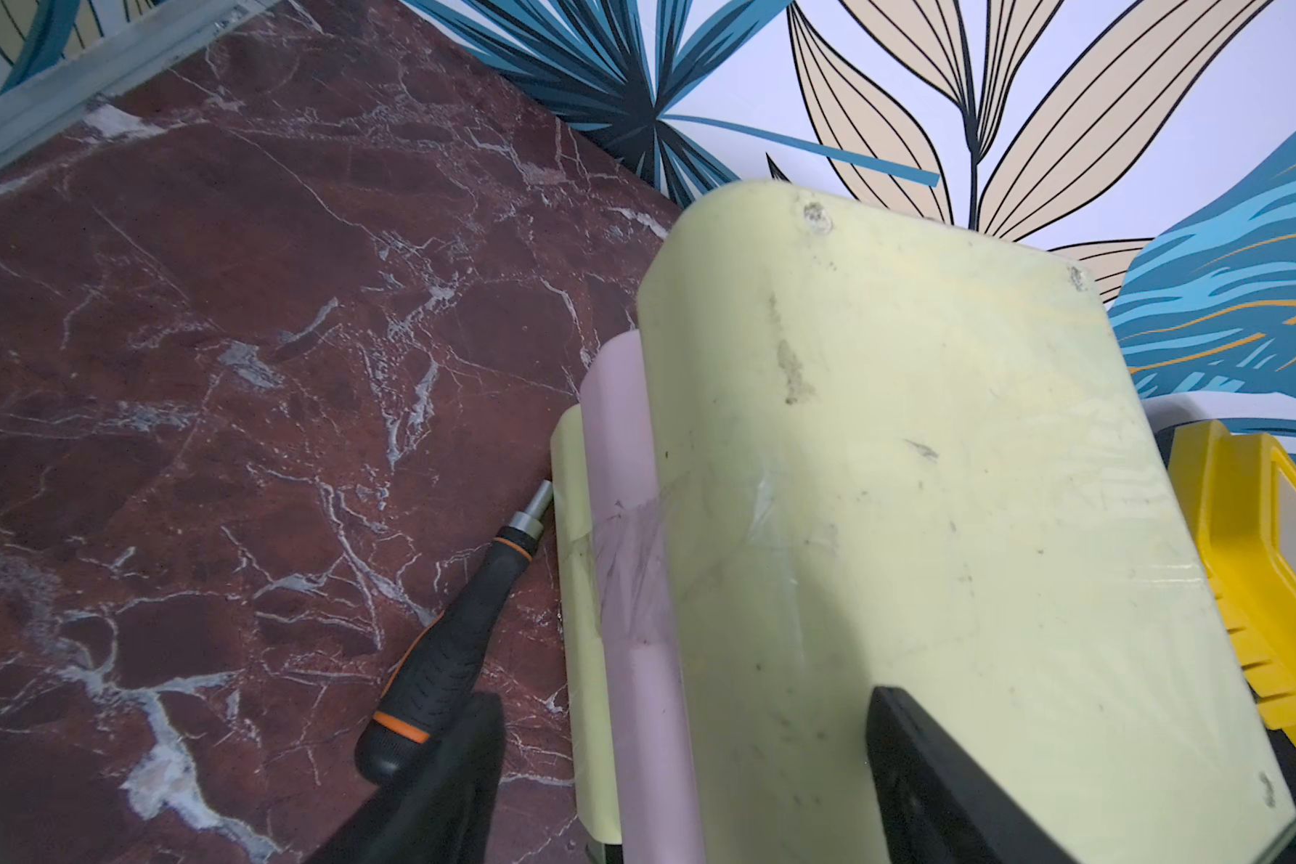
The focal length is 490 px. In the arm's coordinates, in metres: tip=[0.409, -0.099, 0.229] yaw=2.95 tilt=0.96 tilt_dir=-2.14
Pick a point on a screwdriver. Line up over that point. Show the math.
Screwdriver: at (430, 687)
Spot straight below the gripper: (501, 671)
Error right in the image ≈ -0.037 m
Error up in the image ≈ -0.005 m
Image right, in the arm's axes = (cos(yaw), sin(yaw)) = (cos(2.95), sin(2.95)) = (-0.982, 0.190)
Image up, in the arm's axes = (-sin(yaw), cos(yaw)) = (-0.190, -0.982)
Move = error right * image right + error up * image up = -0.037 * (-0.982, 0.190) + (-0.005) * (-0.190, -0.982) = (0.037, -0.002) m
Target = tip + move = (0.409, -0.099) + (0.037, -0.002) = (0.446, -0.101) m
Length of the move = sqrt(0.037^2 + (-0.002)^2) = 0.037 m
Lined up to begin with (within 0.02 m)? 0.037 >= 0.02, so no
